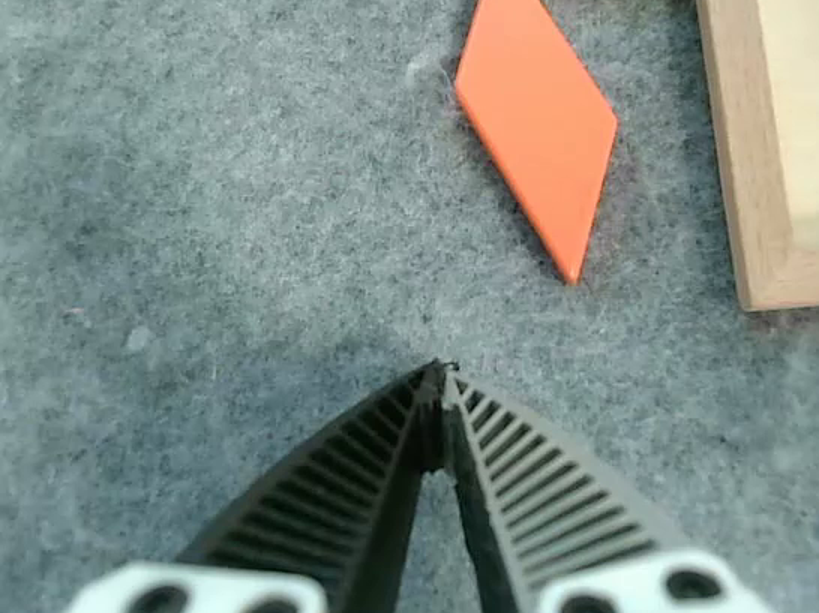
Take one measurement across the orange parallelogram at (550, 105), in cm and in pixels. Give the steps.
Physical size ≈ 2.5 cm
Edge pixels: (485, 145), (593, 80)
Size in the image = √((593 - 485)² + (145 - 80)²) = 126 px
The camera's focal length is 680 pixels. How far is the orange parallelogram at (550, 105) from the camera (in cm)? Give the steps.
Depth = focal length · physical size / size in the image = 680 · 2.5 / 126 = 13.5 cm
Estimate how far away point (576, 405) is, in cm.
13.5
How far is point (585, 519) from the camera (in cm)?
8.3
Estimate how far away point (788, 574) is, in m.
0.124
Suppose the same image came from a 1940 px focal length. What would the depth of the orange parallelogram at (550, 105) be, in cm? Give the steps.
Depth = focal length · physical size / size in the image = 1940 · 2.5 / 126 = 38.5 cm
